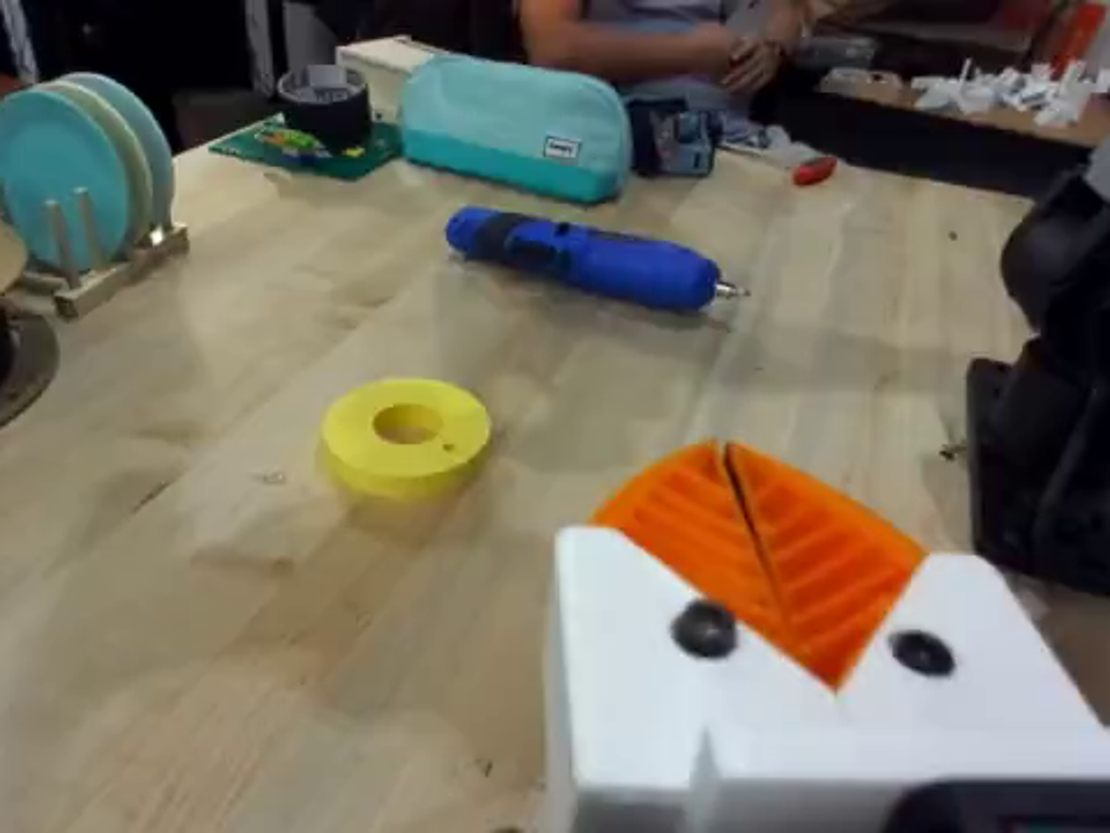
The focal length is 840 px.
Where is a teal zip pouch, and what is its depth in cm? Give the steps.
Pixel: (512, 121)
Edges: (506, 184), (526, 65)
Size in pixels = sqrt((526 - 506)^2 + (184 - 65)^2) = 121 px
True size ≈ 10.6 cm
Depth = focal length * true size / size in pixels = 840 * 10.6 / 121 = 73.6 cm
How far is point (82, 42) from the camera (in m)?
2.060
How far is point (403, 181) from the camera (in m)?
0.789
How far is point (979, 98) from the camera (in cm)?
123.0
